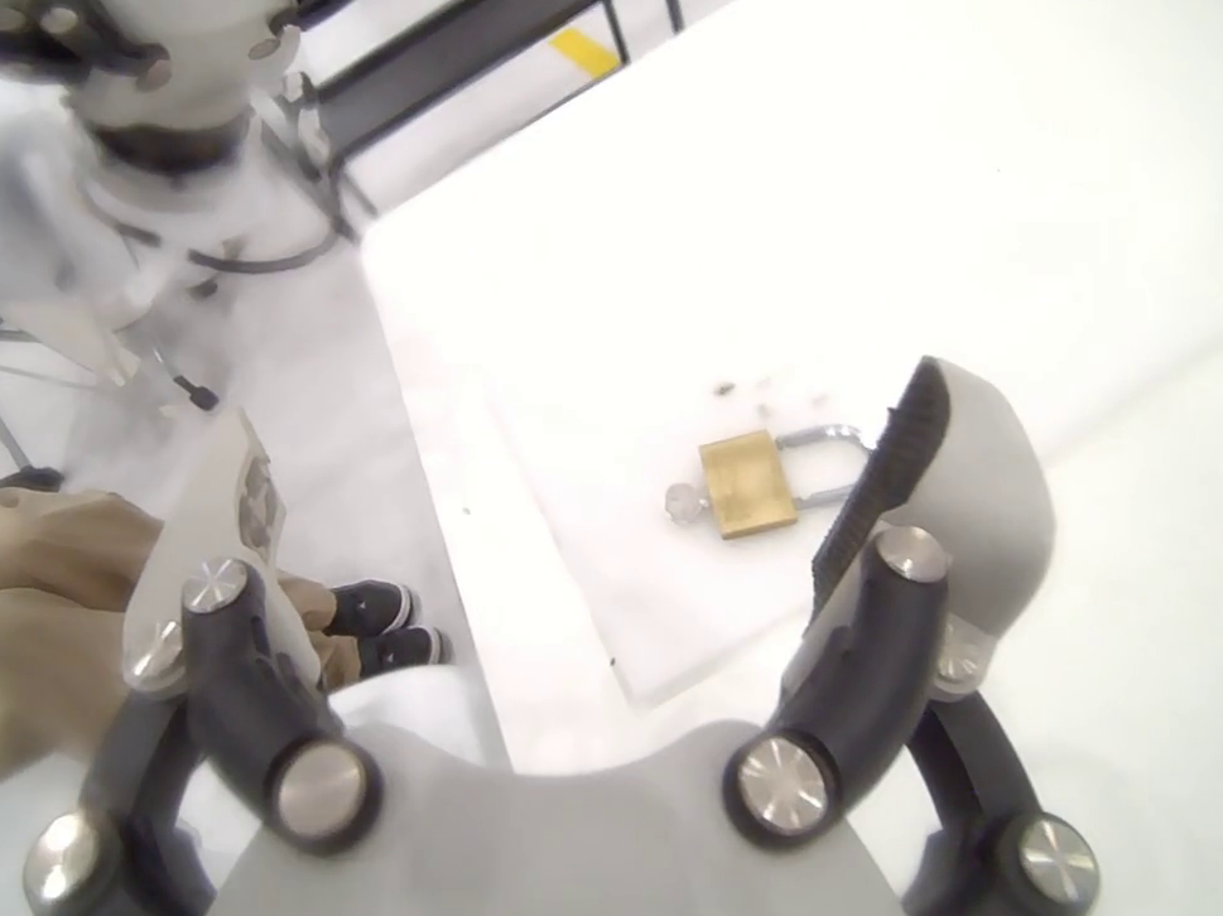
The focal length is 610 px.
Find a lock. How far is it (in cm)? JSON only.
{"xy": [749, 493], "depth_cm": 27.9}
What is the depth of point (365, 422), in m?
1.244
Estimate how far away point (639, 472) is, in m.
0.309
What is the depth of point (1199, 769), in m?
0.177
